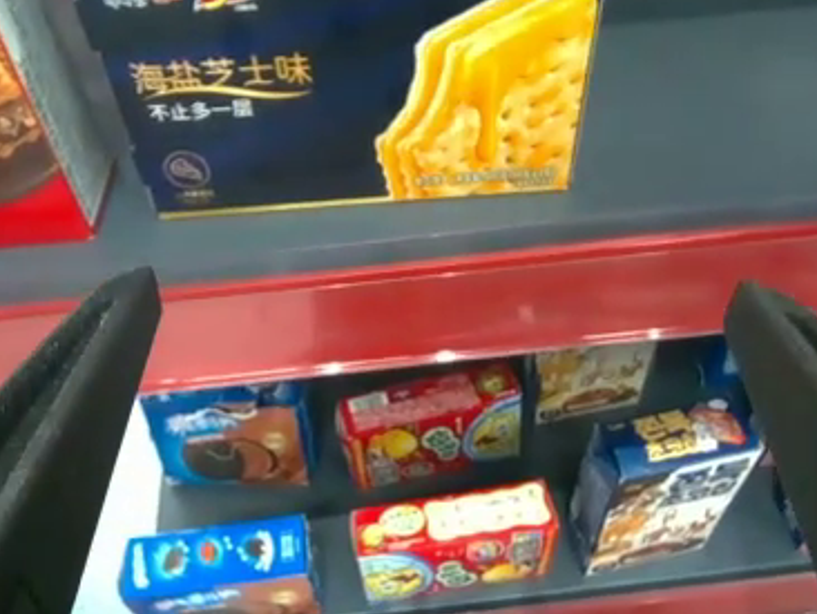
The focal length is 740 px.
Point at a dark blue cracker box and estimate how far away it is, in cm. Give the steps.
Location: (217, 579)
Opposite edges: (122, 593), (310, 567)
Span in the image = sqrt((310 - 122)^2 + (593 - 567)^2) = 190 px
Actual span ≈ 13.4 cm
Depth = focal length * actual span / span in the image = 740 * 13.4 / 190 = 52.2 cm
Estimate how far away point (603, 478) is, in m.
0.502
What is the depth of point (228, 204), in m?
0.278
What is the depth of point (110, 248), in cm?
27.5
